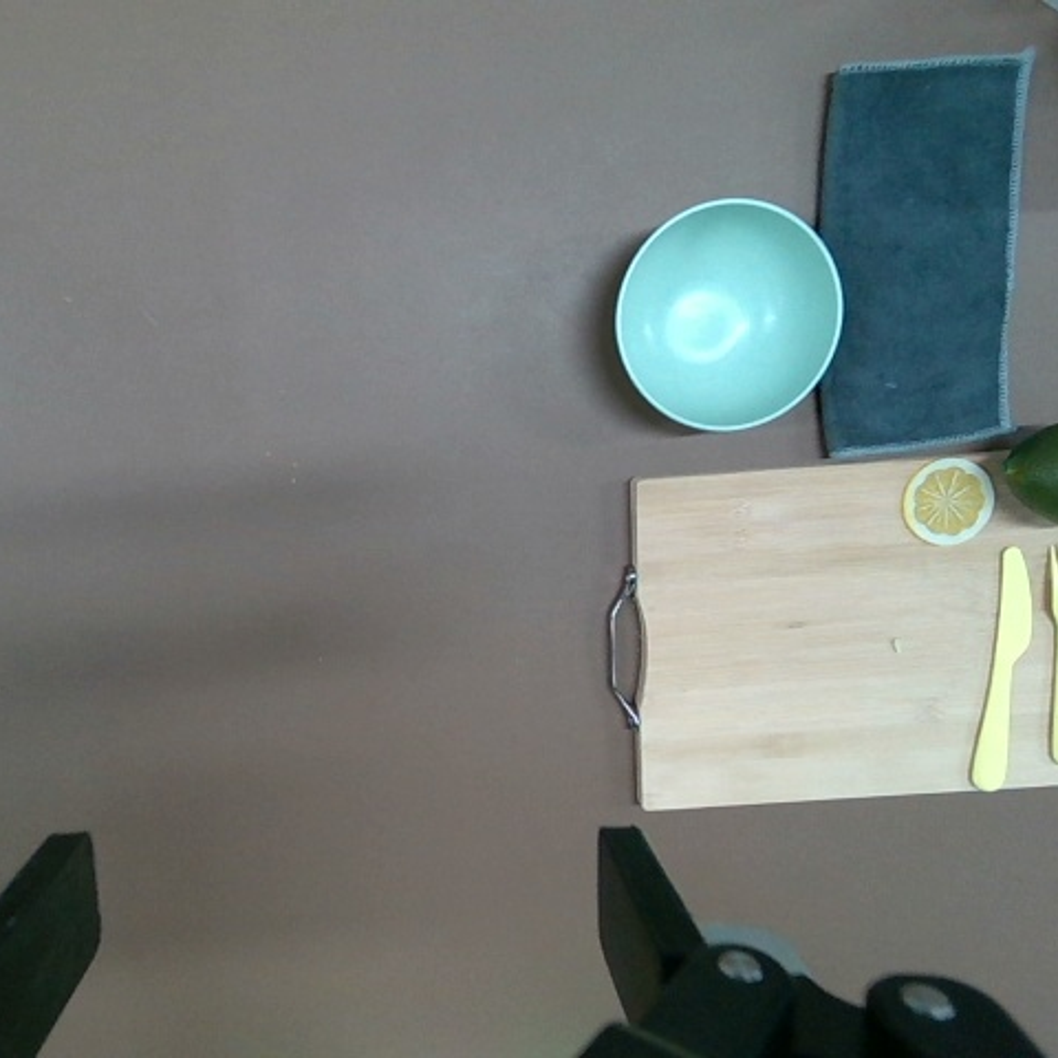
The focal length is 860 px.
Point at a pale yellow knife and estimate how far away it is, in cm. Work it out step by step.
Location: (1015, 600)
Edge pixels: (988, 790), (1022, 553)
Apparent size = √((1022 − 988)² + (790 − 553)²) = 239 px
True size ≈ 17.0 cm
Distance = focal length × true size ÷ apparent size = 860 × 17.0 ÷ 239 = 61.2 cm
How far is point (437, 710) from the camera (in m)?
0.600
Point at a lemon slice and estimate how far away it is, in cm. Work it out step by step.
Location: (946, 505)
Edge pixels: (902, 502), (992, 502)
Apparent size = 992 − 902 = 90 px
True size ≈ 5.9 cm
Distance = focal length × true size ÷ apparent size = 860 × 5.9 ÷ 90 = 56.4 cm
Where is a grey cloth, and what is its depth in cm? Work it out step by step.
Location: (918, 221)
Edge pixels: (907, 450), (930, 61)
Apparent size = √((930 − 907)² + (450 − 61)²) = 390 px
True size ≈ 23.9 cm
Distance = focal length × true size ÷ apparent size = 860 × 23.9 ÷ 390 = 52.7 cm
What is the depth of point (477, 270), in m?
0.547
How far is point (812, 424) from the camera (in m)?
0.563
